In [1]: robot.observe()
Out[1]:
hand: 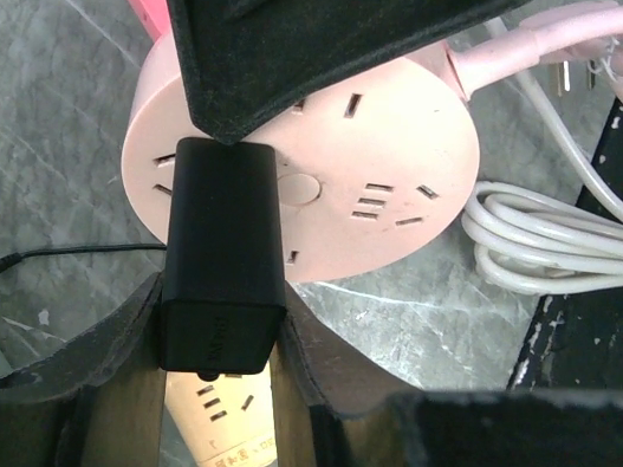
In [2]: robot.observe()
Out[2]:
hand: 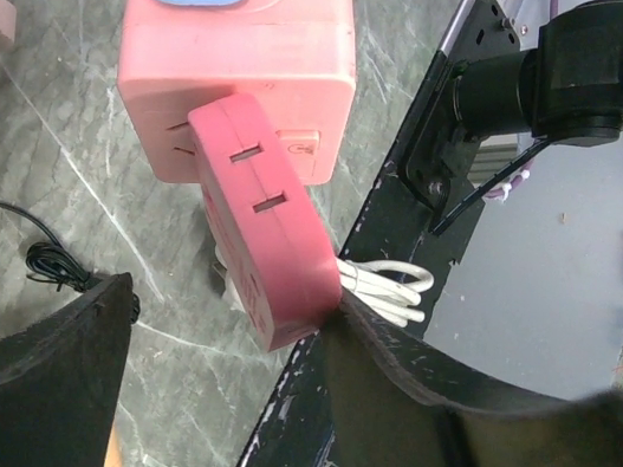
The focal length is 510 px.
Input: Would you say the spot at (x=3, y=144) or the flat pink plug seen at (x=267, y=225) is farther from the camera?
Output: spot at (x=3, y=144)
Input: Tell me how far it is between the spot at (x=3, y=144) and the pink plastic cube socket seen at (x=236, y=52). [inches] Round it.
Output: 7
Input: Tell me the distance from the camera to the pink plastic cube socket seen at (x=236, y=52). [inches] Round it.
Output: 5
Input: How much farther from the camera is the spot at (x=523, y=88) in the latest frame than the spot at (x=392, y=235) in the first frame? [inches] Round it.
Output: 9
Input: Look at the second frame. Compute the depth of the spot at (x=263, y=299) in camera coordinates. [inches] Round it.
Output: 4
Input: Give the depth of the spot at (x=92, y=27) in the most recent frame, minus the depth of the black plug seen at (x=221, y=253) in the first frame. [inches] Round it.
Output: 6
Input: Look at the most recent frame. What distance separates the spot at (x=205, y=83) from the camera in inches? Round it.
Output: 5
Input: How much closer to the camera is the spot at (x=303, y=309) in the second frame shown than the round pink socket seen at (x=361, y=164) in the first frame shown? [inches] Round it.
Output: 1
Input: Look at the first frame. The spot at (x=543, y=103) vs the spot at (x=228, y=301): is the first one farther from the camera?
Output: yes
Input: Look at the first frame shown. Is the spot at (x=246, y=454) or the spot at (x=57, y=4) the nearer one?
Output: spot at (x=246, y=454)
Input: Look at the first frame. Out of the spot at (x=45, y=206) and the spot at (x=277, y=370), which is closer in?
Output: spot at (x=277, y=370)
